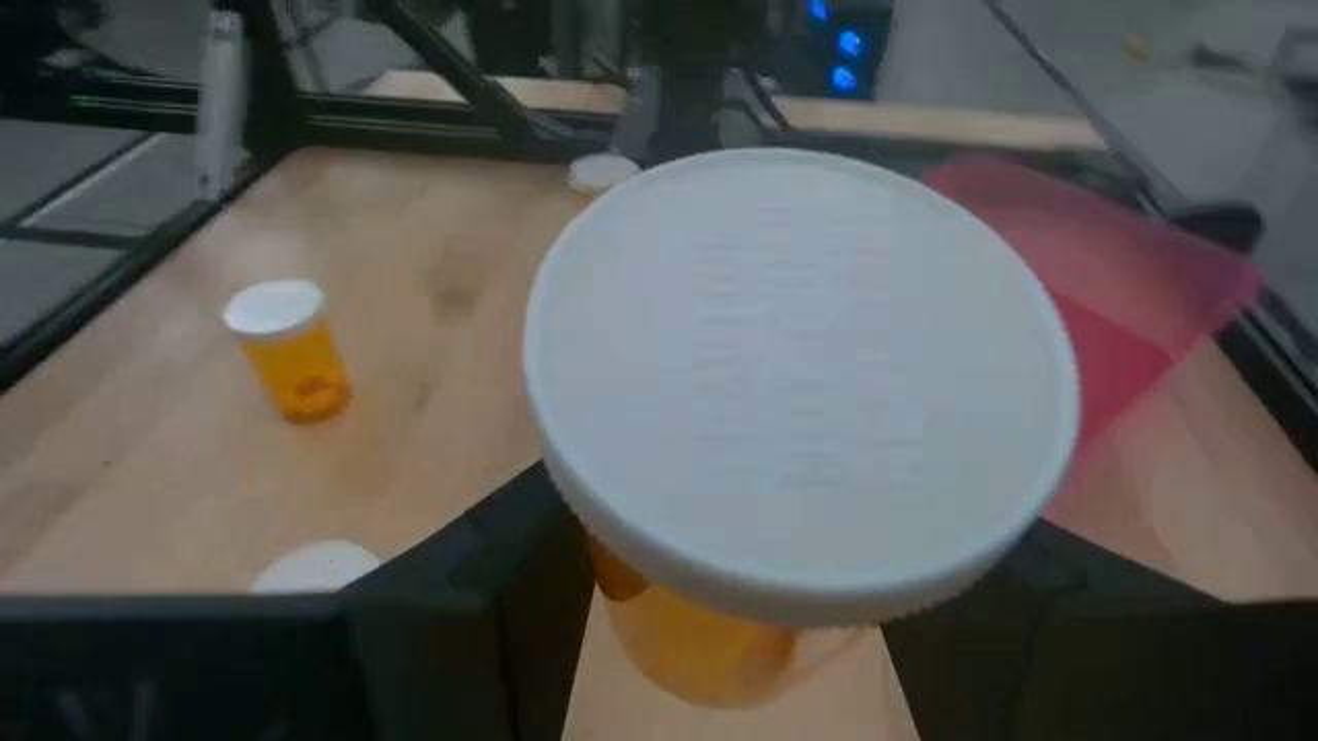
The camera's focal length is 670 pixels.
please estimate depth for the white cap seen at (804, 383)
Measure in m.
Around 0.053 metres
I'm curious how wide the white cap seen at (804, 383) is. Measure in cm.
Around 4.5 centimetres
